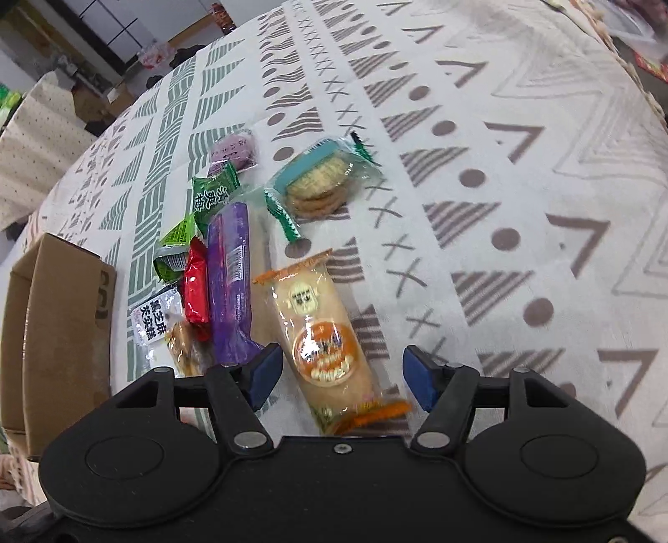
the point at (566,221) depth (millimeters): 146
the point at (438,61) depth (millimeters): 219
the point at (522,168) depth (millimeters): 167
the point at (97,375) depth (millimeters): 211
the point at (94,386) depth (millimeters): 203
